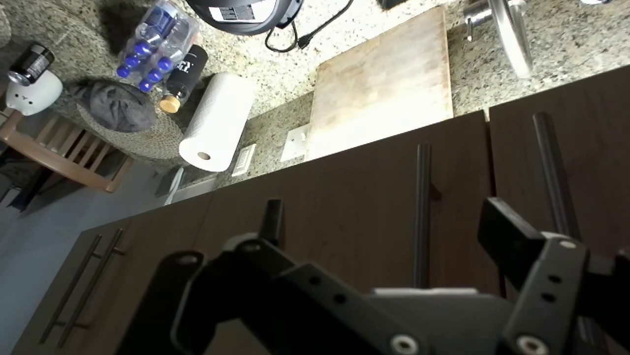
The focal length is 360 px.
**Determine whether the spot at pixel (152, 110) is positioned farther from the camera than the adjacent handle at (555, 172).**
yep

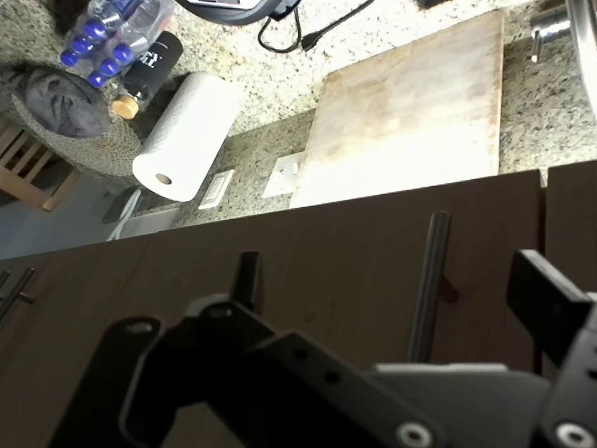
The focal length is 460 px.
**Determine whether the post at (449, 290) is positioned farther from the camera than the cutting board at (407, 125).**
nope

